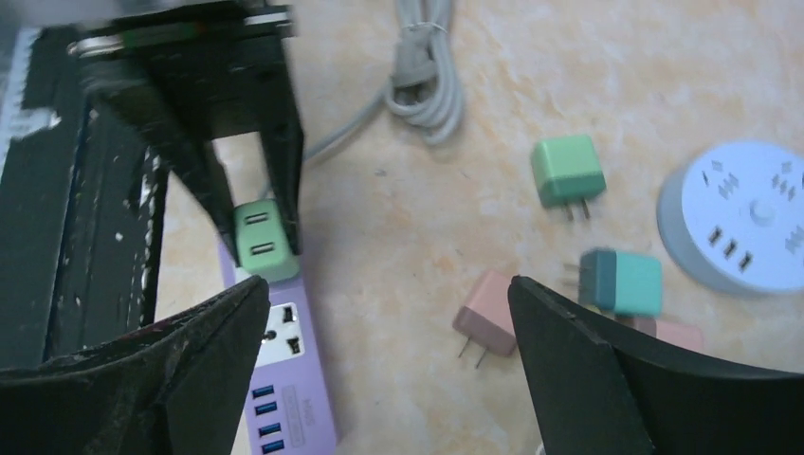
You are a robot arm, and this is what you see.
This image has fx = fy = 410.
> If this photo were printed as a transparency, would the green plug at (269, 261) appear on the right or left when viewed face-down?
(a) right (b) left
a
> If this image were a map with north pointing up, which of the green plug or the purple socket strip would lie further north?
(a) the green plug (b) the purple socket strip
a
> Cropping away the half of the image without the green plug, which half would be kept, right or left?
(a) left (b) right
a
